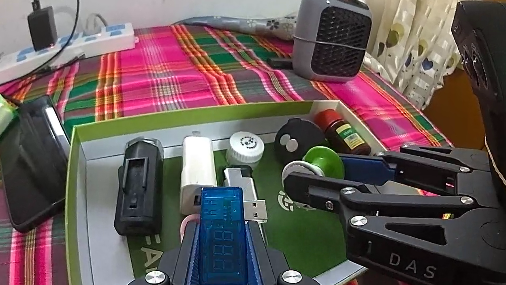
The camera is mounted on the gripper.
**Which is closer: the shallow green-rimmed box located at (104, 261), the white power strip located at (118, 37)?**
The shallow green-rimmed box

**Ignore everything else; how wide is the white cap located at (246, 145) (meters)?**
0.027 meters

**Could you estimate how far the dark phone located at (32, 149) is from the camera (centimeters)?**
17.9 centimeters

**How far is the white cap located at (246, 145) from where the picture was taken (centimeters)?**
18.3 centimeters

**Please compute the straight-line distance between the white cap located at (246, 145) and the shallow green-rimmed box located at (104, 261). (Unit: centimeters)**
12.5 centimeters

